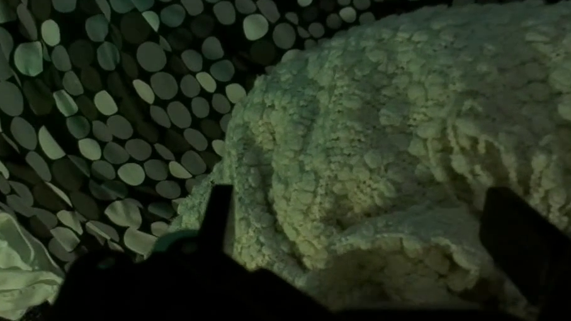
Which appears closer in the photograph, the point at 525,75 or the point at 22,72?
the point at 525,75

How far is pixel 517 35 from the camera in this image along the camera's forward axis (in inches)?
8.80

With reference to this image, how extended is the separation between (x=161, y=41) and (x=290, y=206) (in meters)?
0.25

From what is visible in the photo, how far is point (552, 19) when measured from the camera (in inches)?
8.78

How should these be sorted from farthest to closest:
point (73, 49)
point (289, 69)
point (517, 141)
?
point (73, 49) > point (289, 69) > point (517, 141)

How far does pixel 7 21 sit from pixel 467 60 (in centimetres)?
51.4

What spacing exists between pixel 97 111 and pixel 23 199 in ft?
1.04

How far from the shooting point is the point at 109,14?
1.402ft

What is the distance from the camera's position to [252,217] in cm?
25.8

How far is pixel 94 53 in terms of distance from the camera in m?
0.46

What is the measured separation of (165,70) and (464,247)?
1.062 feet

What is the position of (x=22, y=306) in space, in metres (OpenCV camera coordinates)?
(-0.490, 0.272, 0.851)

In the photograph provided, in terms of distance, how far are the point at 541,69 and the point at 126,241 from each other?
51.2 cm

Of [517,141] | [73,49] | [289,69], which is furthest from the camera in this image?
[73,49]

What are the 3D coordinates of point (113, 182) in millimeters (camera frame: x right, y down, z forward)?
(-204, 26, 541)

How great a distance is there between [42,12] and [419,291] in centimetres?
45.9

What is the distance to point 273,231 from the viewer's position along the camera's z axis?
25.7cm

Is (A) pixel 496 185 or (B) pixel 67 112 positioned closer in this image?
(A) pixel 496 185

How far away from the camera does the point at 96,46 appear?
1.508 feet

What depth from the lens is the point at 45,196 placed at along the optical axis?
678mm

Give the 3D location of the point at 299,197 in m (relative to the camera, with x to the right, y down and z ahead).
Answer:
(0.007, 0.019, 0.234)

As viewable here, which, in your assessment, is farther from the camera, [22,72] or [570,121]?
[22,72]

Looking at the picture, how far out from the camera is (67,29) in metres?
0.47
